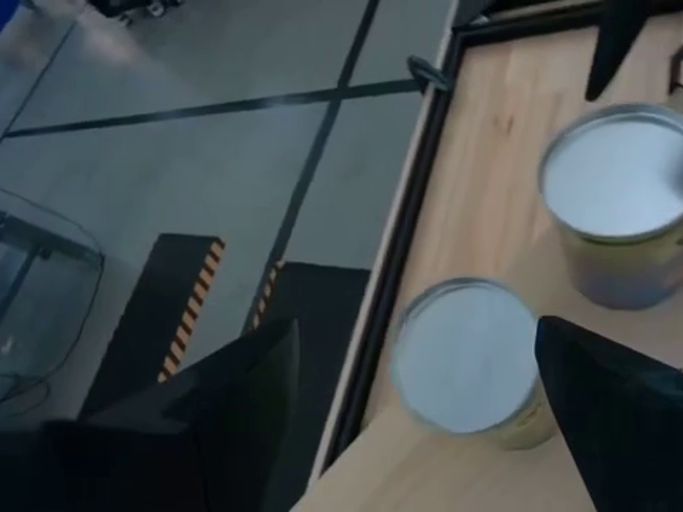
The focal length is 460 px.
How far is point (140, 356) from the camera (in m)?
1.847
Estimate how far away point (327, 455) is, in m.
0.443
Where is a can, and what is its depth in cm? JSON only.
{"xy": [625, 172], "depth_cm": 19.6}
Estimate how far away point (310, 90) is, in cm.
215.2
